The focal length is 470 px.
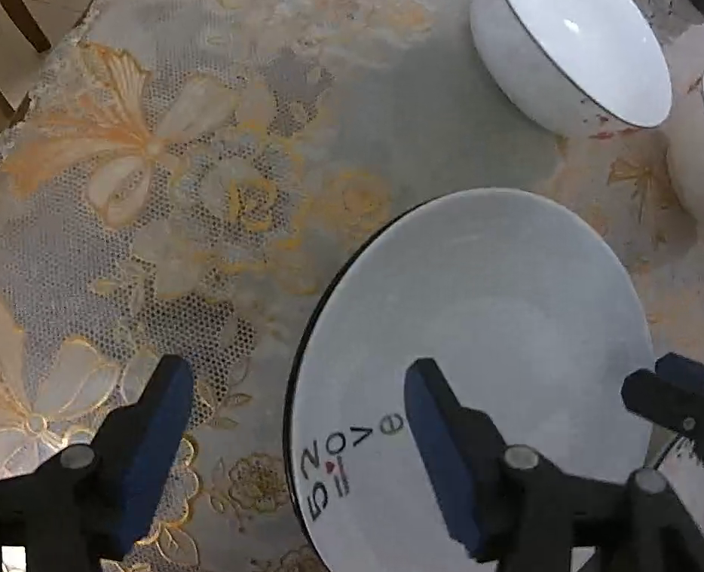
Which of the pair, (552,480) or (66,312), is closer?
(552,480)

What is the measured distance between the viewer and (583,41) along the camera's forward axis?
8.99 inches

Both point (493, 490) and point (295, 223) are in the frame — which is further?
point (295, 223)

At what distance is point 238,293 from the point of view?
0.567 feet

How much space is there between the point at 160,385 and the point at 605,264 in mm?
185

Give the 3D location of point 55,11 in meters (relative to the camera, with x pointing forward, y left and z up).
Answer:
(0.831, 0.741, 0.693)

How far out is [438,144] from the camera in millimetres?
211

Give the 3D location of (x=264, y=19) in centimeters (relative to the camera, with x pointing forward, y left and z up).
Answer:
(19.3, 4.0, 12.9)

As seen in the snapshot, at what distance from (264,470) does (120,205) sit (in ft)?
0.391

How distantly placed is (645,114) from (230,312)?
221mm

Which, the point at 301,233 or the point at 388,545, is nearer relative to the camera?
the point at 388,545

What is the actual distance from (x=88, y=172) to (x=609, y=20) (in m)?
0.294

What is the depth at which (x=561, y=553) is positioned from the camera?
57 millimetres

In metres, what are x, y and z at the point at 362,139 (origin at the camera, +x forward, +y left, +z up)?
(0.198, -0.005, 0.065)

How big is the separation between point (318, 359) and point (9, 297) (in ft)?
0.406

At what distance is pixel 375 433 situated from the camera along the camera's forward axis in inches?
6.49

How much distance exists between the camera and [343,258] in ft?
0.615

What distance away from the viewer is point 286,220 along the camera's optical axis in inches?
7.19

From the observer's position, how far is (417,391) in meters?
0.111

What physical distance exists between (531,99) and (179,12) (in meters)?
0.173

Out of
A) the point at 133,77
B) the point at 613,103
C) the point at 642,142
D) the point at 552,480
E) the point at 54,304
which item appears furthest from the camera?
the point at 642,142

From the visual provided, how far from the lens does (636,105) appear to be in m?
0.198

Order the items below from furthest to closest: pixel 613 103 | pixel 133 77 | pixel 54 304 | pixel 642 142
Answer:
pixel 642 142, pixel 613 103, pixel 133 77, pixel 54 304
